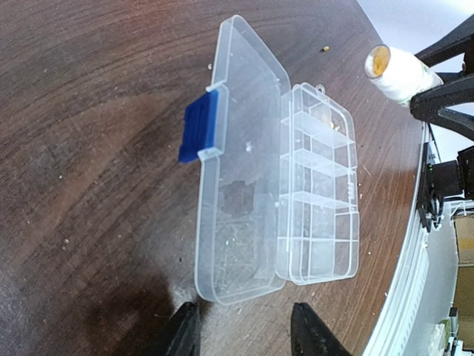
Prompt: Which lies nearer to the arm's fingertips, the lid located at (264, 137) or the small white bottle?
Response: The lid.

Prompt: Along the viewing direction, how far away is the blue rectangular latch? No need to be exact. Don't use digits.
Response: Ninety-one millimetres.

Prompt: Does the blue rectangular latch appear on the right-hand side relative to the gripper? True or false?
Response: False.

